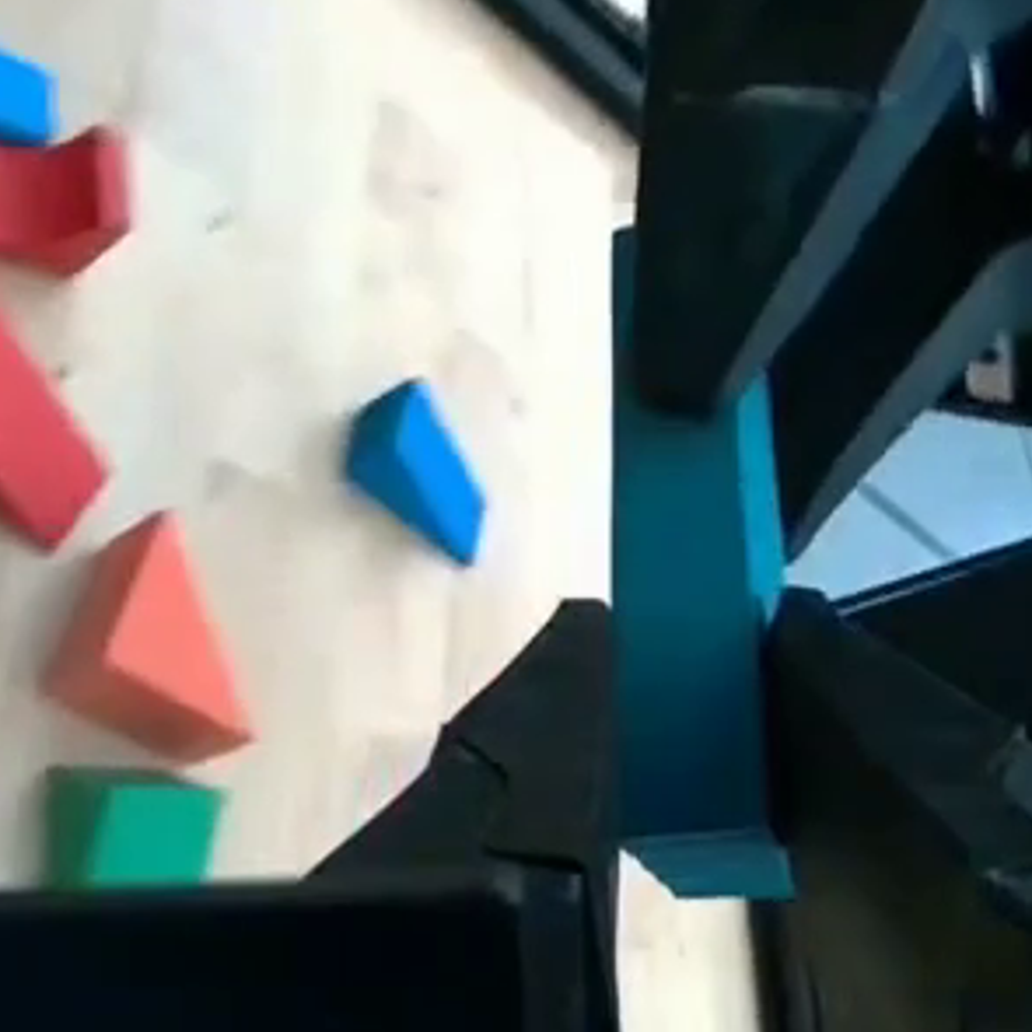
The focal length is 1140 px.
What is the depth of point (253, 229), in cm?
32.4
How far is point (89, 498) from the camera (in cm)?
25.6
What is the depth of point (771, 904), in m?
0.425
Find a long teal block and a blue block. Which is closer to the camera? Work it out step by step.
Long teal block: pixel (697, 568), depth ≈ 10.5 cm
Blue block: pixel (404, 460), depth ≈ 32.4 cm
Comparison: 10.5 < 32.4
Closer: long teal block
